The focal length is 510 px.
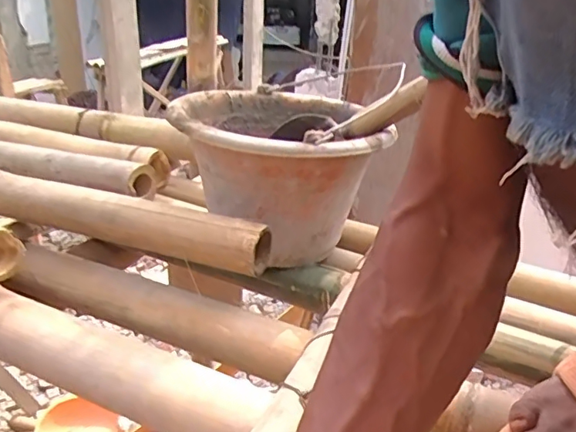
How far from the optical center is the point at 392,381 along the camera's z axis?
27.9 centimetres

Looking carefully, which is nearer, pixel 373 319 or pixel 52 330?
pixel 373 319

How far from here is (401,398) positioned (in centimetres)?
27.7

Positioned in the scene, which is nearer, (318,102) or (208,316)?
(208,316)

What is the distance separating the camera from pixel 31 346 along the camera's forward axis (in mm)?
453

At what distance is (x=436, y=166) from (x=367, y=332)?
0.10 metres

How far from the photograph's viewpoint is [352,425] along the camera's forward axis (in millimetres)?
274

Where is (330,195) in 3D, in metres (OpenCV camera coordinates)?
(0.045, -0.021, 0.532)

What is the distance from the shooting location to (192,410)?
1.298 feet

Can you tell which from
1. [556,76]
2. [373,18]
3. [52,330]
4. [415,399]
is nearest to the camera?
[556,76]

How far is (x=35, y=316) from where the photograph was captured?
0.48m

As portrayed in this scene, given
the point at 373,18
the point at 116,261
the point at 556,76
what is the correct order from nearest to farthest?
the point at 556,76 → the point at 116,261 → the point at 373,18

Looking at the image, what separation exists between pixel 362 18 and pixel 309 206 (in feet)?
1.89

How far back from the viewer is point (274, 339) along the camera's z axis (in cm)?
46.7

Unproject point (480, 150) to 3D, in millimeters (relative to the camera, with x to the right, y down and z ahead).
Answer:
(105, -36, 274)

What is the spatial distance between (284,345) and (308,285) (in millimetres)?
107

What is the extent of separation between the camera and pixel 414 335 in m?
0.28

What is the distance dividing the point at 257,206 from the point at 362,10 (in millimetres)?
595

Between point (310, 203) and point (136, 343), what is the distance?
0.21 m

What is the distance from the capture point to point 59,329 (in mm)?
457

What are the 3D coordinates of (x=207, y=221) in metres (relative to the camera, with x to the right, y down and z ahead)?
(-0.075, 0.005, 0.483)

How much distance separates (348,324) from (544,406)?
0.17 meters
